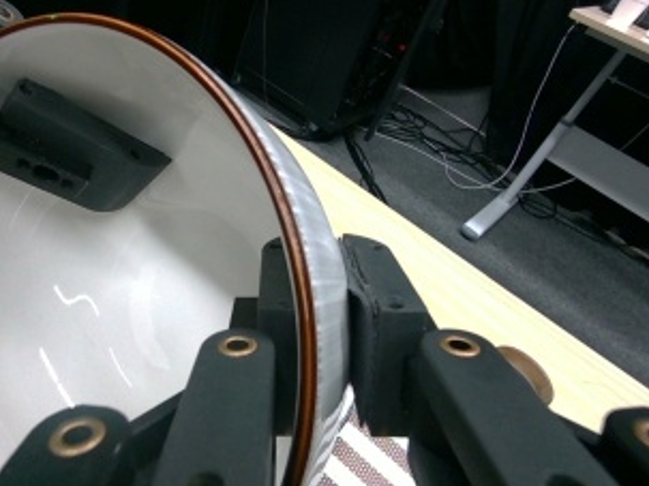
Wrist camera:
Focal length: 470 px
camera to the spot at pixel <116, 144> longer than camera to the spot at pixel <613, 225>?
[a] No [b] Yes
a
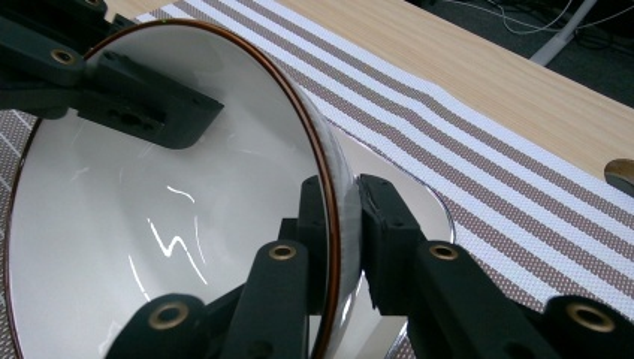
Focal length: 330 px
camera to the spot at pixel <208, 284> longer than camera to the spot at pixel <395, 268>?
[a] Yes [b] No
a
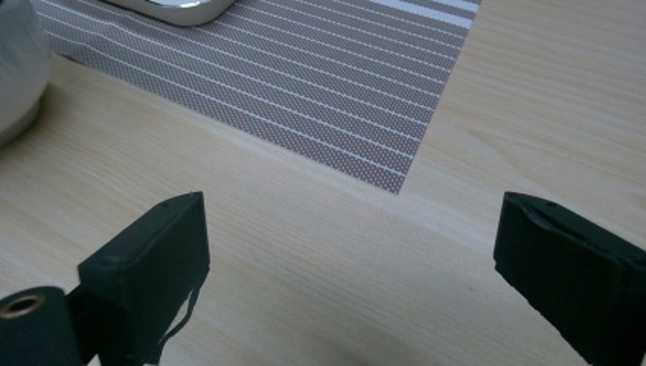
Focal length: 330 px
camera to the spot at pixel <140, 310> longer than camera to the spot at pixel <610, 162>?
[a] No [b] Yes
a
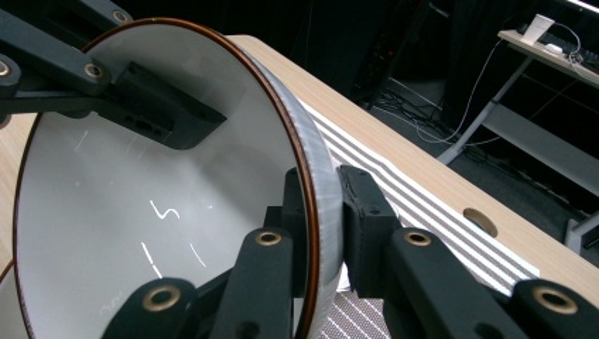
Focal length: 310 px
camera to the spot at pixel <257, 178> longer than camera to the spot at pixel <377, 61>?
[a] No [b] Yes
a
